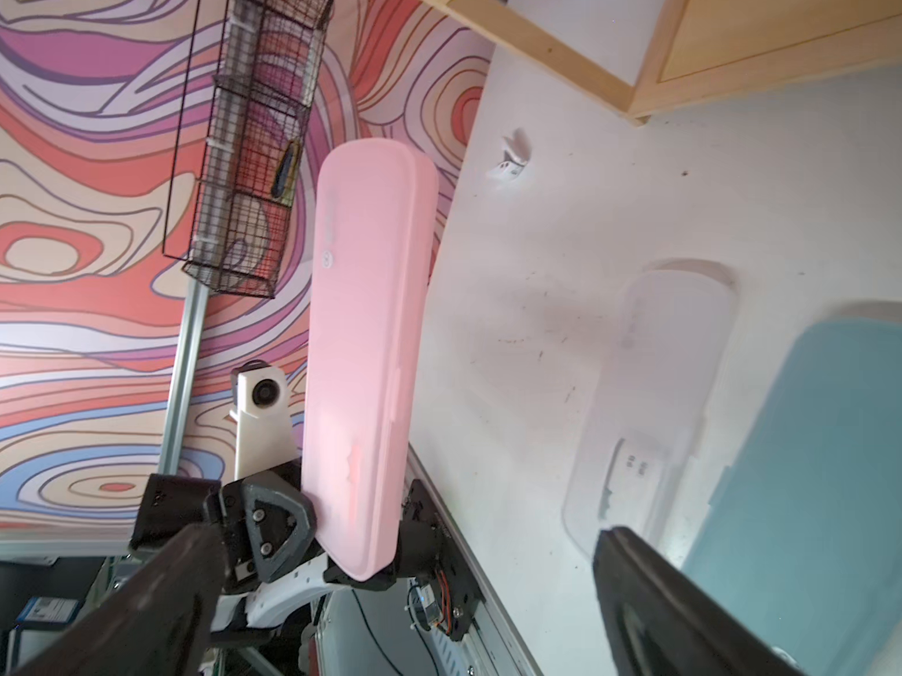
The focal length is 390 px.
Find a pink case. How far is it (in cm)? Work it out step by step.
Pixel: (377, 182)
Endpoints: (337, 564), (383, 138)
Span in the image = √((383 − 337)² + (564 − 138)²) = 428 px
Real span ≈ 21.7 cm
Distance = focal length × real span / span in the image = 390 × 21.7 / 428 = 19.8 cm
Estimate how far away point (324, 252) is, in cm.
21.3
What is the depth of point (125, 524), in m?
0.678
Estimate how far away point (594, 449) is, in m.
0.330
